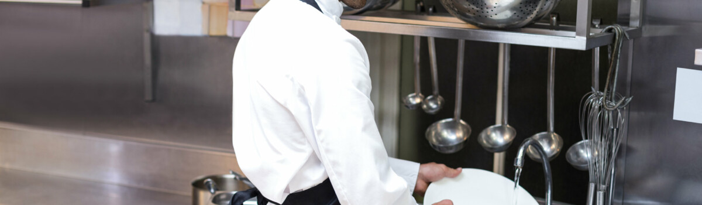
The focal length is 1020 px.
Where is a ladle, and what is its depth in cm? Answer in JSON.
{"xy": [549, 136], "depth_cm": 219.0}
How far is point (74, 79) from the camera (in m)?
2.95
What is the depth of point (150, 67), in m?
2.84
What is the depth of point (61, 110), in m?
2.98
